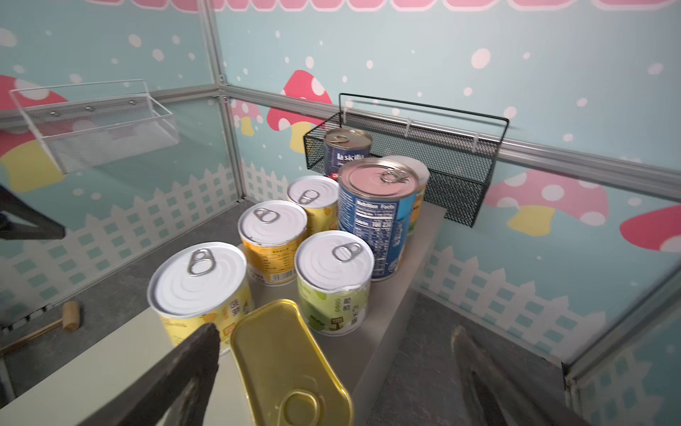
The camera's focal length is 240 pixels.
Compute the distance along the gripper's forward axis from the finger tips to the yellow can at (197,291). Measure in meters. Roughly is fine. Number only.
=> 0.08
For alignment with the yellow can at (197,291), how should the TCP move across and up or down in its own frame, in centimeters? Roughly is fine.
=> left: 11 / down: 6
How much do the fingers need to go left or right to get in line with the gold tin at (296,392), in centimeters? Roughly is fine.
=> left: 2
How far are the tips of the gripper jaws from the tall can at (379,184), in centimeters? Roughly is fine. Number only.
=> 17
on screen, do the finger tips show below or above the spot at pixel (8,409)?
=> above
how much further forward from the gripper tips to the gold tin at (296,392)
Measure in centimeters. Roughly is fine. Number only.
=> 2
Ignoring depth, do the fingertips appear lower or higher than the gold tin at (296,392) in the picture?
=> higher
